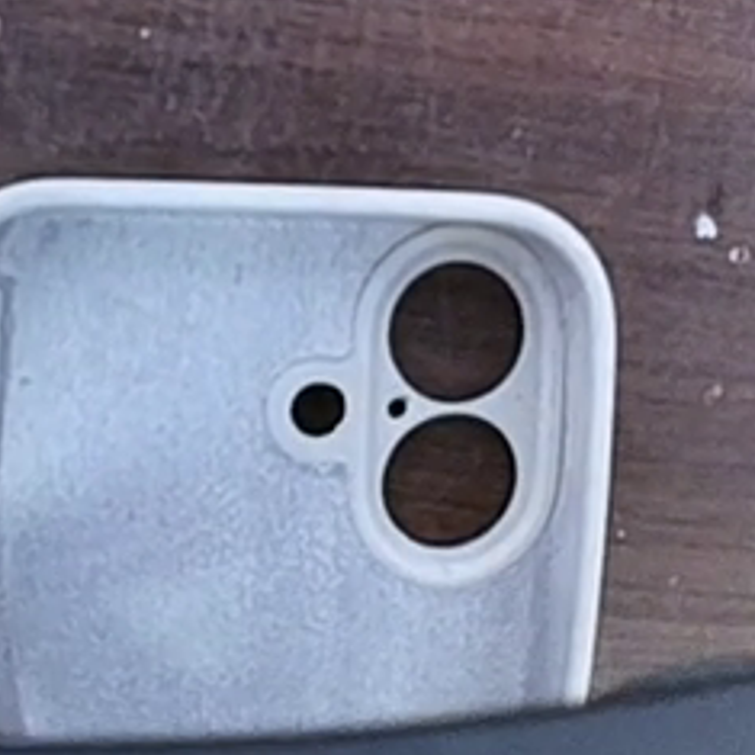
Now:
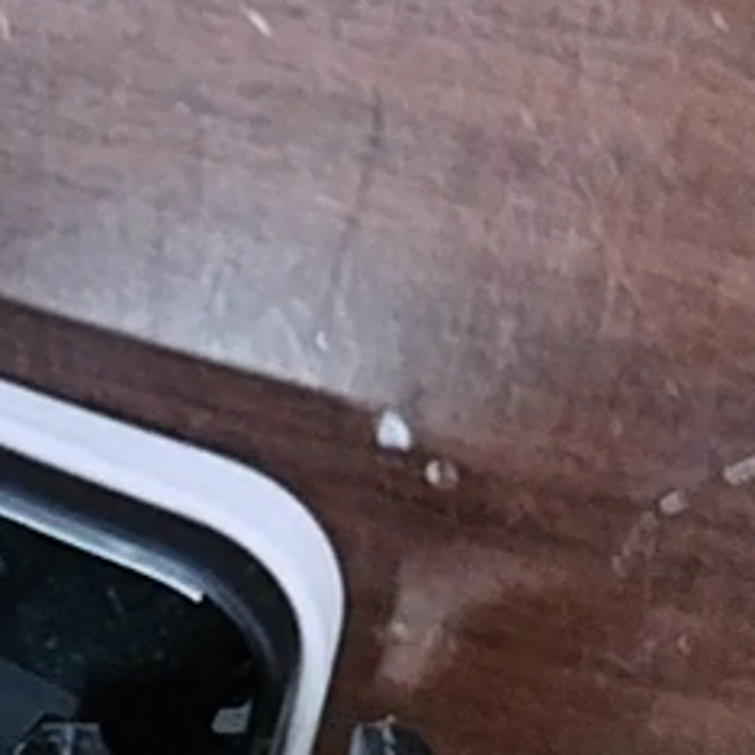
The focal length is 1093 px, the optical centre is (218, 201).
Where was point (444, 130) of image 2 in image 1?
[716, 6]
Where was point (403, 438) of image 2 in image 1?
[712, 230]
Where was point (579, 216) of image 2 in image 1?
out of view
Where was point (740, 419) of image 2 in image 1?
out of view
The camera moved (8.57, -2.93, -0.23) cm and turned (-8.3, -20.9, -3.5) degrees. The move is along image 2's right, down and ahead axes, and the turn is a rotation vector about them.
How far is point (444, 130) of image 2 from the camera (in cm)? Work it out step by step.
In image 1: (716, 6)
Lens distortion: too large to triangulate
Estimated depth ≈ 9.4 cm
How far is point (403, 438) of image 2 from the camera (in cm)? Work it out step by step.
In image 1: (712, 230)
Lens distortion: too large to triangulate
Estimated depth ≈ 9.8 cm
